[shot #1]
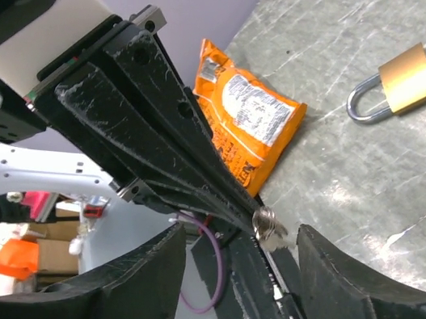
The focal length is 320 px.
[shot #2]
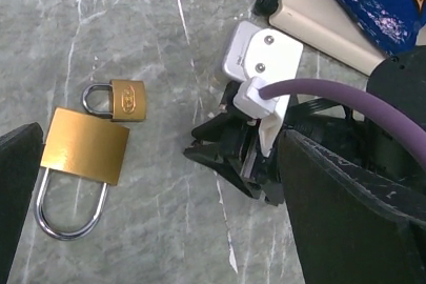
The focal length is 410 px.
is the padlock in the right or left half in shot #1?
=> right
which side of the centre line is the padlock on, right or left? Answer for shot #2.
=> left
